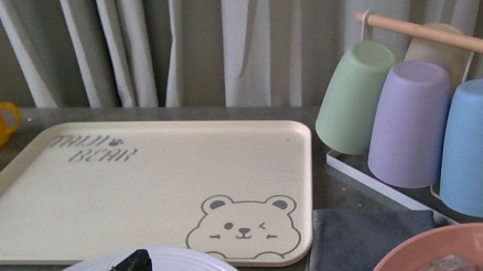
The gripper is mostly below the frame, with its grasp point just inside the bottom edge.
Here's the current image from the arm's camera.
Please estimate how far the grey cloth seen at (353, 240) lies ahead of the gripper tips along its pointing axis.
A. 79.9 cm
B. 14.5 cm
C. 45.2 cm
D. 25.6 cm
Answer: D.
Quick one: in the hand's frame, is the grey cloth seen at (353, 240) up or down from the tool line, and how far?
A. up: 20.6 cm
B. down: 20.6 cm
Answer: B.
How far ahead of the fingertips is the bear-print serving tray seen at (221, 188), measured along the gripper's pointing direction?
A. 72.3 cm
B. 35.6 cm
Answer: B.
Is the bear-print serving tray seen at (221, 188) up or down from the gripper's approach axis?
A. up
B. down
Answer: B.
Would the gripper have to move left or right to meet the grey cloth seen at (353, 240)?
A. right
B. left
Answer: A.
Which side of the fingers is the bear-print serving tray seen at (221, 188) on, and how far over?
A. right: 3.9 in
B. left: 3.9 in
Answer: B.
